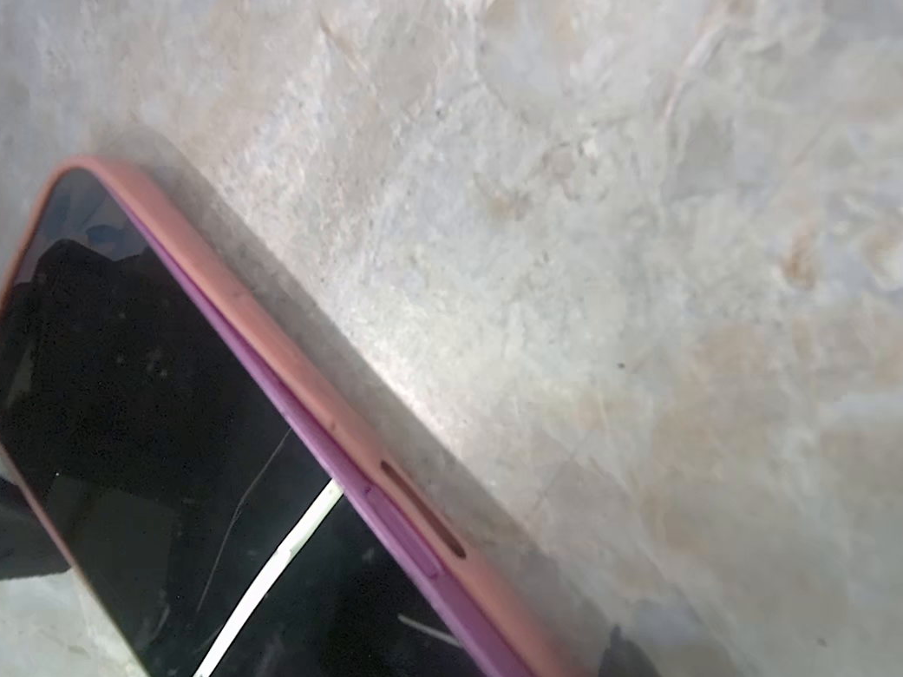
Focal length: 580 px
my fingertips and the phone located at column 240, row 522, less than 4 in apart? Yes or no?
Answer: yes
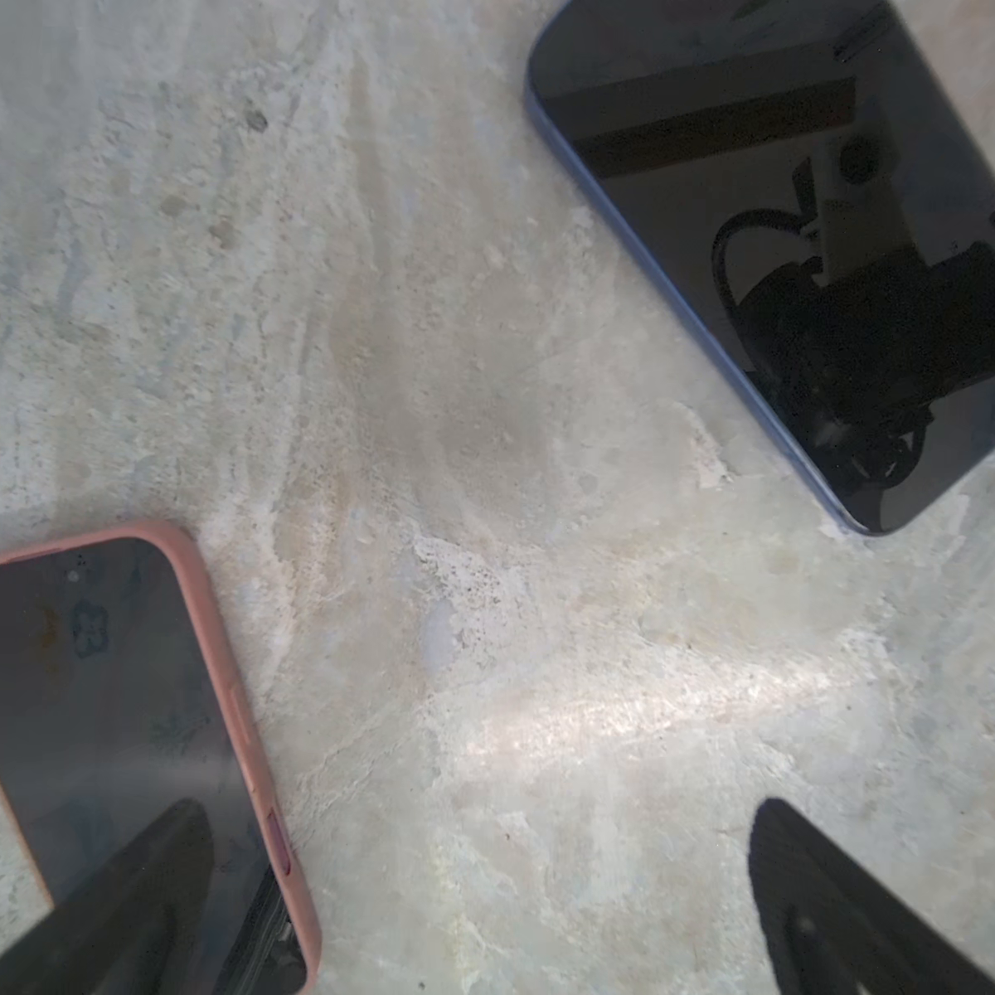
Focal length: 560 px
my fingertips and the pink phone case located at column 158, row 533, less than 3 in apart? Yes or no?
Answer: no
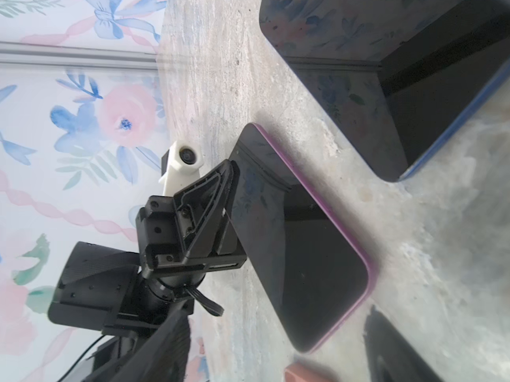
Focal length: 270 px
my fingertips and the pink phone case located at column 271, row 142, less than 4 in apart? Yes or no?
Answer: no
